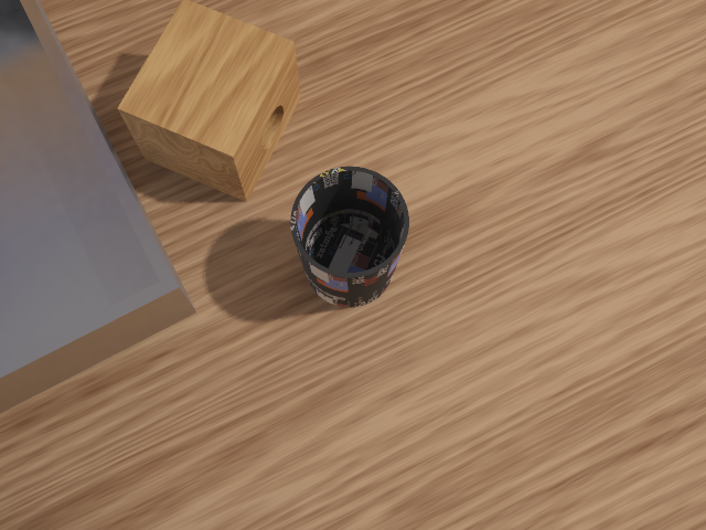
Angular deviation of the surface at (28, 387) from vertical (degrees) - 0°
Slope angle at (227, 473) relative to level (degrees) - 0°
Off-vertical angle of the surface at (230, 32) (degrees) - 90°
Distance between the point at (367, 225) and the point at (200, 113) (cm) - 10 cm
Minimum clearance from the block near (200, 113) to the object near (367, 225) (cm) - 4 cm
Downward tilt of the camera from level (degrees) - 72°
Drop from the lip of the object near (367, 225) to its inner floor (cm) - 6 cm
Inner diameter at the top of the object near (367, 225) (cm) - 5 cm
